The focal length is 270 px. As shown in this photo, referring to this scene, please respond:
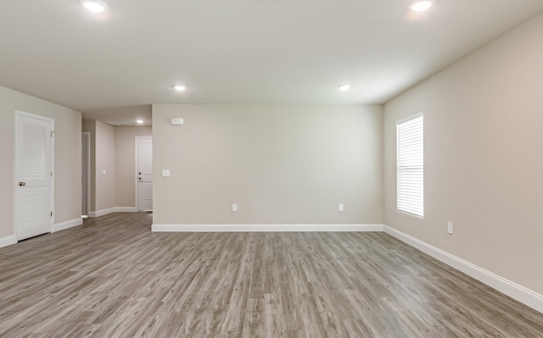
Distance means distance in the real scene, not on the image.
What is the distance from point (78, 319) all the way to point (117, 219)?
503cm

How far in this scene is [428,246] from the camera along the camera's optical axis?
3.85 m

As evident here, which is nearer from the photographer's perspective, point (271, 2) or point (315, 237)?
point (271, 2)

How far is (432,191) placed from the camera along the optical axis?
12.5ft

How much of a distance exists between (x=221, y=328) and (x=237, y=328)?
0.11 m

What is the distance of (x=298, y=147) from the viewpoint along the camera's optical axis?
5418 mm

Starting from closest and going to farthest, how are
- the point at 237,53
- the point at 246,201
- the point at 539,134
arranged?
1. the point at 539,134
2. the point at 237,53
3. the point at 246,201

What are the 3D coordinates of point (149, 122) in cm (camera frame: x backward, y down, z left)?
(-739, -126, 328)

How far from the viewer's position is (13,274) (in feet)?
10.2

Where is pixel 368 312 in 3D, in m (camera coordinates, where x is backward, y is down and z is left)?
(-2.25, 1.18, -0.80)

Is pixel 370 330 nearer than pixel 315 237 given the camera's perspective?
Yes

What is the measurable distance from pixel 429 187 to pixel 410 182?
0.57 meters

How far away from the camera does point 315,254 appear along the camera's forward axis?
3.84 meters

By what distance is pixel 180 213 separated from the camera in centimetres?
538

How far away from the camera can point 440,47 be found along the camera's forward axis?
9.53ft

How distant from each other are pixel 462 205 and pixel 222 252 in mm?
3148

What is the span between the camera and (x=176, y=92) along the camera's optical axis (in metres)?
4.58

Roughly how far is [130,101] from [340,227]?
4.69 m

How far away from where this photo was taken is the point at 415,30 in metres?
2.57

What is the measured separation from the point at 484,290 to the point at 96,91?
5.85 meters

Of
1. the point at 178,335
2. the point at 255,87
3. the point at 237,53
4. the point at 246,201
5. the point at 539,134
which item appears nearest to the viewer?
the point at 178,335

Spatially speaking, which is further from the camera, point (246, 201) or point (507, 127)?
point (246, 201)

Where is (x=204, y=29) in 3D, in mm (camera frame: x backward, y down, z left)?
(-2549, -1303, 620)
